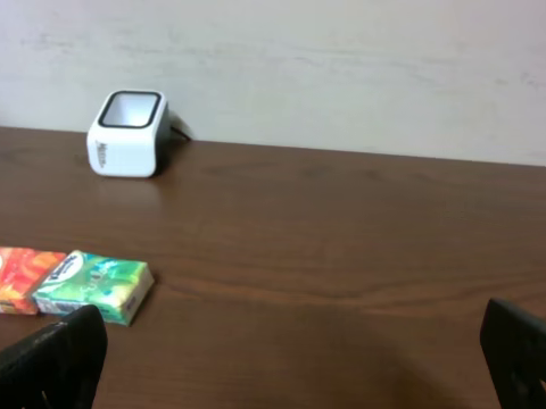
fingertips to the green packet (inches):
9.4
